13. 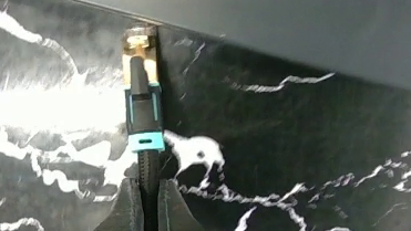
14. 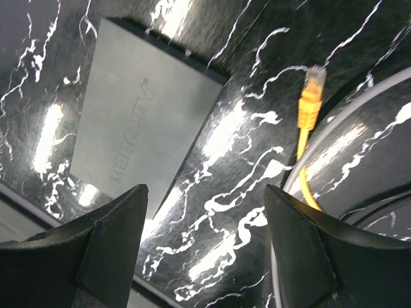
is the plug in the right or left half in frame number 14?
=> right
